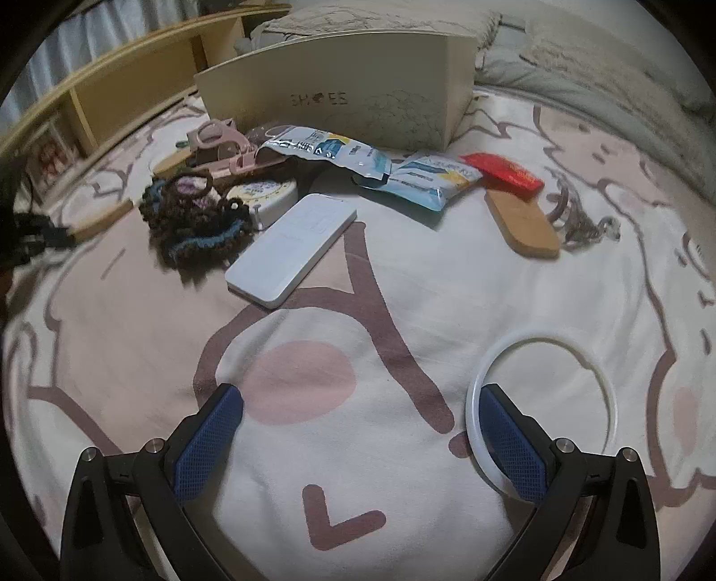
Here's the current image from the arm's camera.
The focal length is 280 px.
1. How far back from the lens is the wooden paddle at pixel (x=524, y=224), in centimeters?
Roughly 14.4 centimeters from the viewpoint.
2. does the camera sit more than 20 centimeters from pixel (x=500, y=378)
No.
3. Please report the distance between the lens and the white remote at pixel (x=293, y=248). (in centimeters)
Approximately 14.0 centimeters.
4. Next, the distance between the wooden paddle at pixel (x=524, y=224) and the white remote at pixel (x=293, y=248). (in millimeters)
It comes to 138 millimeters.
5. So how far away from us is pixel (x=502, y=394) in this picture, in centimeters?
9.0 centimeters.
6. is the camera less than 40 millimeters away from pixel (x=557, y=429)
No.
